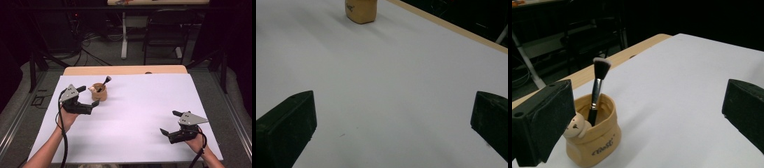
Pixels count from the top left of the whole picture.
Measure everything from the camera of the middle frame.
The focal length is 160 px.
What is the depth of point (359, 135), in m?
0.18
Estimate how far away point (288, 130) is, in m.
0.07
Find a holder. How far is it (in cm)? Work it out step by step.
Pixel: (360, 9)
Opposite edges: (345, 10), (376, 10)
Size in the image = 376 - 345 = 31 px
Physical size ≈ 7.6 cm
Distance = focal length * physical size / size in the image = 160 * 7.6 / 31 = 39.2 cm
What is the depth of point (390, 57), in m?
0.30
